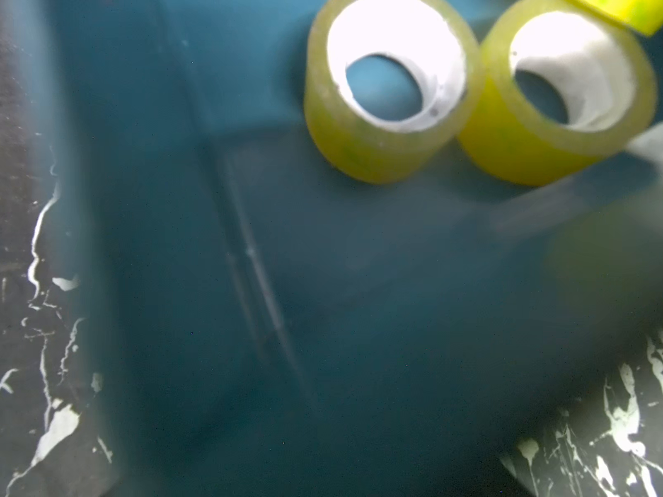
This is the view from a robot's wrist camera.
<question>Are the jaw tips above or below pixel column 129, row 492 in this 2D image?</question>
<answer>above</answer>
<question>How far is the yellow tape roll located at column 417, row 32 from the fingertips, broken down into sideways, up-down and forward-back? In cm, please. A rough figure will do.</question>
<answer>5 cm to the right, 11 cm up, 11 cm forward</answer>
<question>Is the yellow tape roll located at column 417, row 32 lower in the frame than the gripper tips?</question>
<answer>no</answer>
